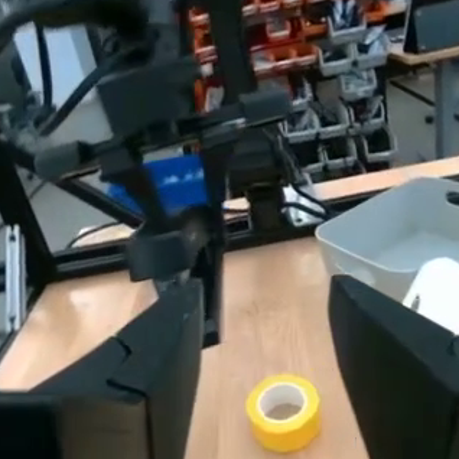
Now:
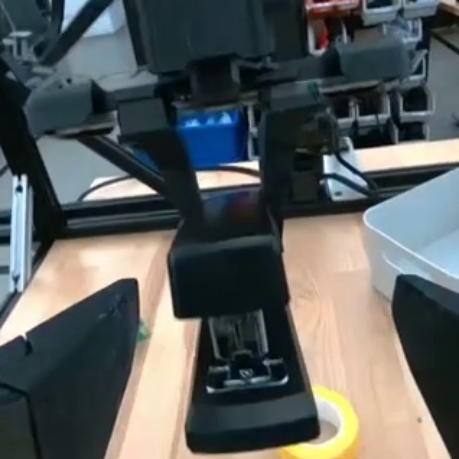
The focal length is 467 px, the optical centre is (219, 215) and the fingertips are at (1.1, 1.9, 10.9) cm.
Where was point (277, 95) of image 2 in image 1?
[207, 135]
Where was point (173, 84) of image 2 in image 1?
[134, 136]
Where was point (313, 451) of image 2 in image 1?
[280, 425]
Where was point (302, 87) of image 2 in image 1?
[224, 127]
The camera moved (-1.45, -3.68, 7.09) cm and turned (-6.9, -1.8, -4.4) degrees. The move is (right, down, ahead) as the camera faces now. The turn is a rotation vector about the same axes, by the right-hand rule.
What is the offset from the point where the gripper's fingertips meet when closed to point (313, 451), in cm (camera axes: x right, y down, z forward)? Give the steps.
Match in image 1: (280, 425)
Lens distortion: small
Corrected for the turn = (280, 425) rotated by (6.9, 1.8, 4.4) degrees = (278, 366)
Disparity in y = 366 - 451 = -85 px
Pixels from centre = 366 - 215 = 151 px
Depth = (focal length * move down - pixels from centre * move ahead) / disparity = (467 * (-3.68) - 151 * 7.09) / (-85) = (-1718.56 - 1070.59) / (-85) = -2789.15 / (-85) = 32.8 cm
Right of the camera ≈ 6.7 cm
Down from the camera ≈ 16.7 cm
From the fingertips = (right, down, depth) - fingertips = (6.7, 16.7, 32.8) - (1.1, 1.9, 10.9) = (5.6, 14.8, 21.9) cm
Would the fingertips close on that exact spot? no
